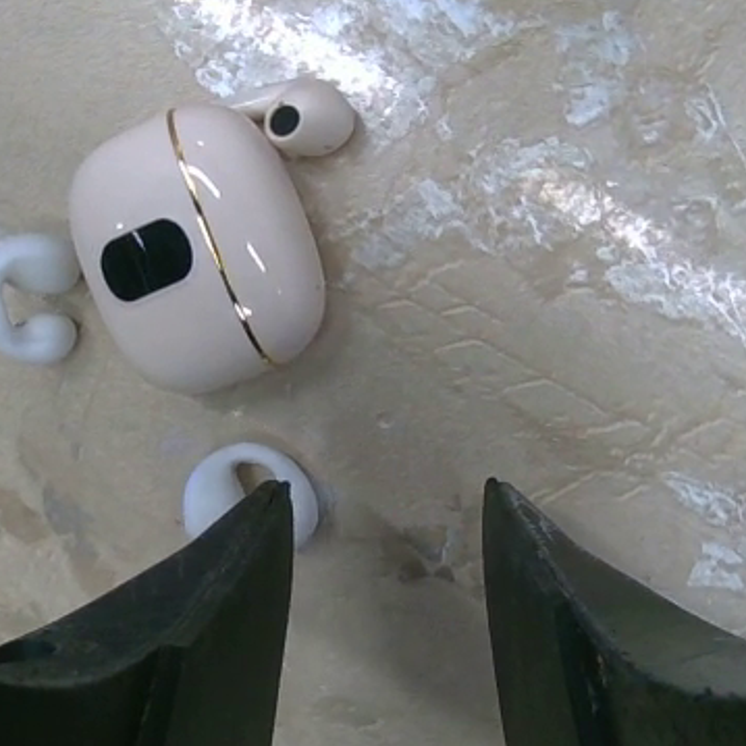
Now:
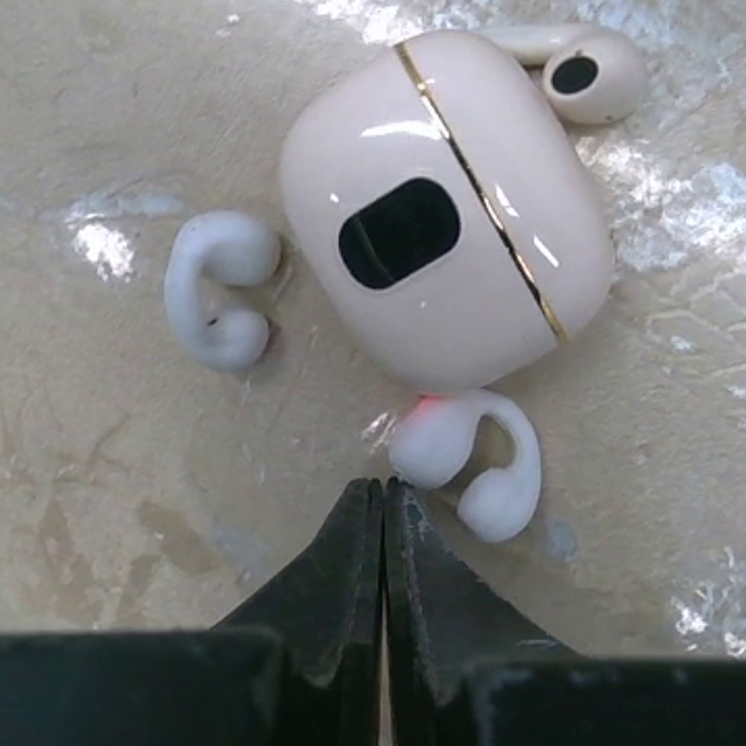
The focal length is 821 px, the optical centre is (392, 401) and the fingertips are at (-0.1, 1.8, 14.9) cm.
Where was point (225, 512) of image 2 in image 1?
[52, 487]
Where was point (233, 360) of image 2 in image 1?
[41, 356]
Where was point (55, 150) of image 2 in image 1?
out of view
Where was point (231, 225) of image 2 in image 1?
[28, 246]
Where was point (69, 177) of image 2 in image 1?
out of view
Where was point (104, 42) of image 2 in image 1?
out of view
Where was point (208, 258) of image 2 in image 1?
[9, 274]
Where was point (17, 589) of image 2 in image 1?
out of view
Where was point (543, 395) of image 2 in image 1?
[300, 377]
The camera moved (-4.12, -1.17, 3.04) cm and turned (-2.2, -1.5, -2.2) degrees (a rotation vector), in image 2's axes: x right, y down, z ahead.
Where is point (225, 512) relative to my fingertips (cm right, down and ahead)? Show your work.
In image 1: (52, 487)
Lens distortion: small
Corrected for the turn = (52, 487) rotated by (2.2, 1.5, 2.2) degrees = (75, 442)
Disparity in x = 75 - 225 = -150 px
Pixels from centre = 75 - 392 = -317 px
Depth = (focal length × move right - pixels from centre × move ahead) / disparity = (821 × (-4.12) - (-317) × 3.04) / (-150) = (-3382.52 - (-963.68)) / (-150) = -2418.84 / (-150) = 16.1 cm
Right of the camera = (x - centre x) × depth / focal length = (225 - 392) × 16.1 / 821 = -3.3 cm
Down from the camera = (y - centre y) × depth / focal length = (512 - 401) × 16.1 / 821 = 2.2 cm
Offset = (right, down, depth) - fingertips = (-3.3, 2.2, 16.1) - (-0.1, 1.8, 14.9) = (-3.2, 0.4, 1.2) cm
If I closed now, would that point be between the fingertips? maybe
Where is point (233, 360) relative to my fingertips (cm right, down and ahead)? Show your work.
In image 1: (41, 356)
Lens distortion: small
Corrected for the turn = (41, 356) rotated by (2.2, 1.5, 2.2) degrees = (68, 312)
Disparity in x = 68 - 233 = -165 px
Pixels from centre = 68 - 392 = -324 px
Depth = (focal length × move right - pixels from centre × move ahead) / disparity = (821 × (-4.12) - (-324) × 3.04) / (-165) = (-3382.52 - (-984.96)) / (-165) = -2397.56 / (-165) = 14.5 cm
Right of the camera = (x - centre x) × depth / focal length = (233 - 392) × 14.5 / 821 = -2.8 cm
Down from the camera = (y - centre y) × depth / focal length = (360 - 401) × 14.5 / 821 = -0.7 cm
Offset = (right, down, depth) - fingertips = (-2.8, -0.7, 14.5) - (-0.1, 1.8, 14.9) = (-2.7, -2.5, -0.4) cm
If I closed now, would that point be between the fingertips? no
